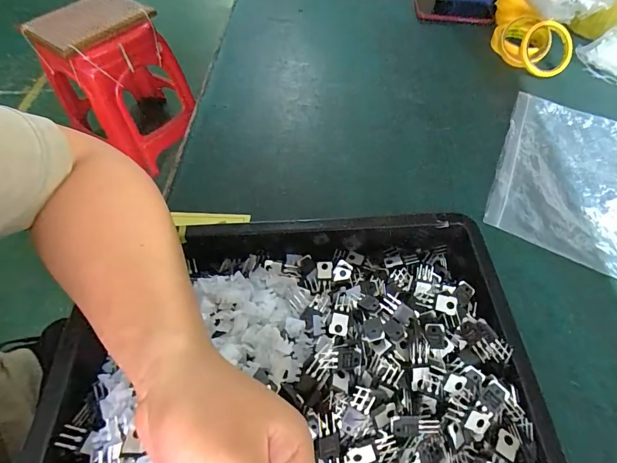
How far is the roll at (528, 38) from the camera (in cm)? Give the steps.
Opposite edges: (546, 20), (546, 78)
Actual span ~ 10.6 cm
Span in pixels = 78 - 20 = 58 px
Focal length ~ 370 px
Distance = focal length * actual span / span in pixels = 370 * 10.6 / 58 = 67.6 cm
